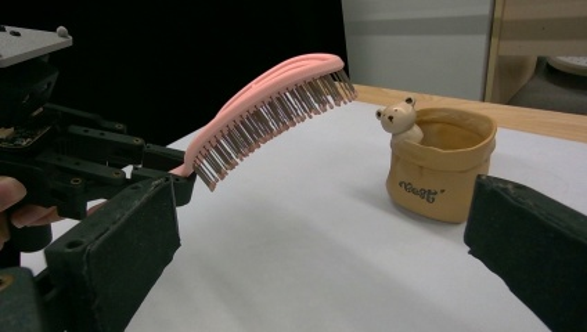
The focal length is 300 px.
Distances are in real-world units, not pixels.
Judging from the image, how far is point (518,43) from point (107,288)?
Approximately 151.4 cm
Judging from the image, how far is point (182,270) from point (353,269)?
Approximately 16.2 cm
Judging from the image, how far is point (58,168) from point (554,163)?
Approximately 40.2 cm
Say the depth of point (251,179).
Approximately 38.8 cm
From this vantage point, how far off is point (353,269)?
Approximately 24.5 cm
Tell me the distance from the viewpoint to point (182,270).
Approximately 28.7 cm
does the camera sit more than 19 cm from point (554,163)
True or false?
True
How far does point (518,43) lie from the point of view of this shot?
Approximately 116.0 cm
